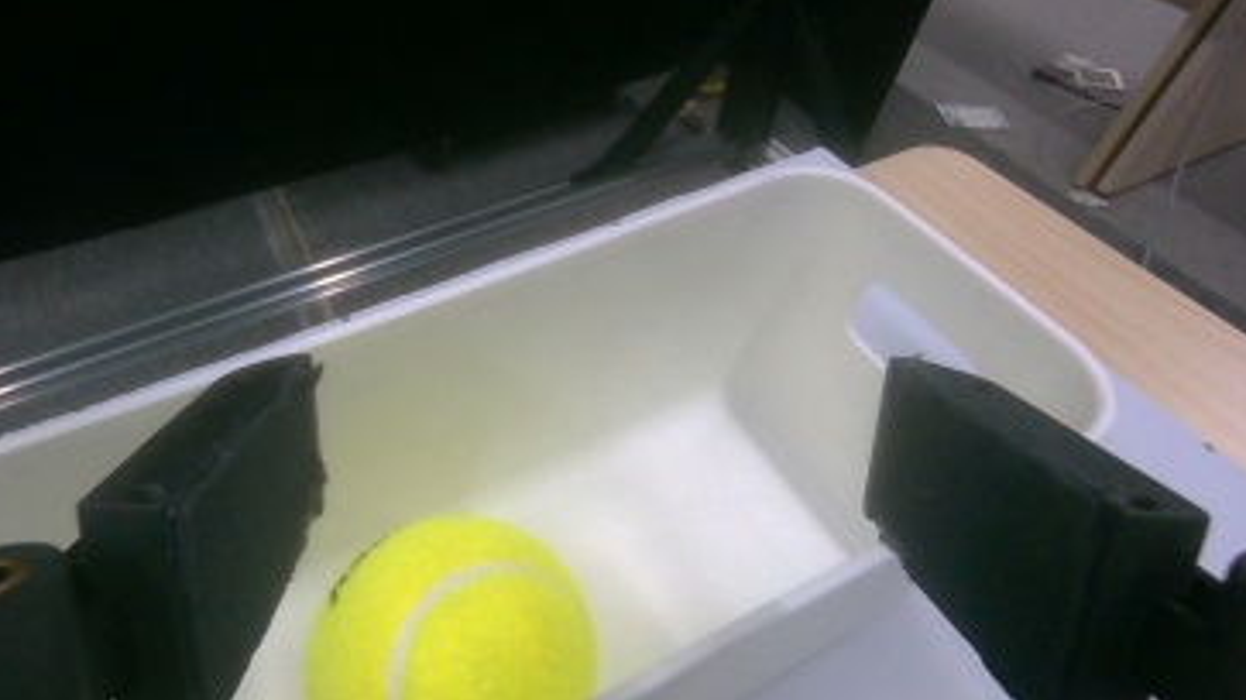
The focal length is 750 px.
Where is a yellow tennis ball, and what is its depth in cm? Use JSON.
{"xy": [458, 657], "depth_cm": 14.6}
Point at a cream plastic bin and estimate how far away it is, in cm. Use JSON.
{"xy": [557, 262], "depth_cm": 17.8}
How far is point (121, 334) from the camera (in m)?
1.130
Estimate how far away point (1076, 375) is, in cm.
15.9
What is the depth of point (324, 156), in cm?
113.4
